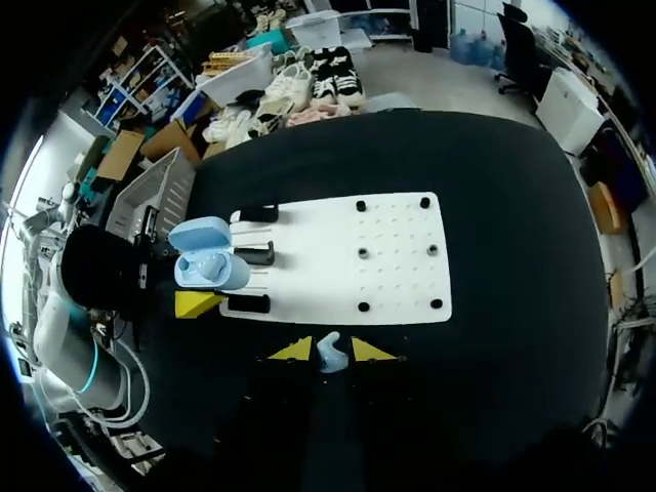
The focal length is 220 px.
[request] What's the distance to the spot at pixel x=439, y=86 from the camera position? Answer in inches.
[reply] ~51.0 inches
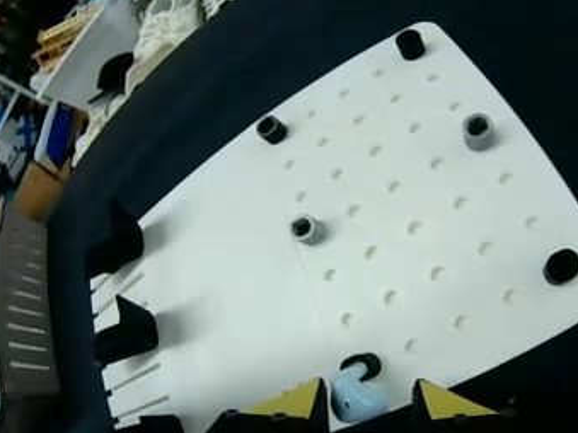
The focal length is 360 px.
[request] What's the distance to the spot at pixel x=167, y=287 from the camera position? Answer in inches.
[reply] ~8.0 inches
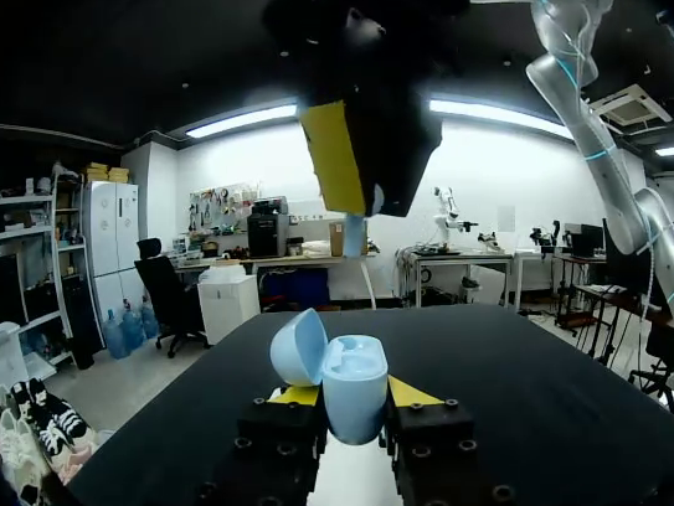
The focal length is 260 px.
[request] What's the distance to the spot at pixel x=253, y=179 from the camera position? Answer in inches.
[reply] ~127.0 inches
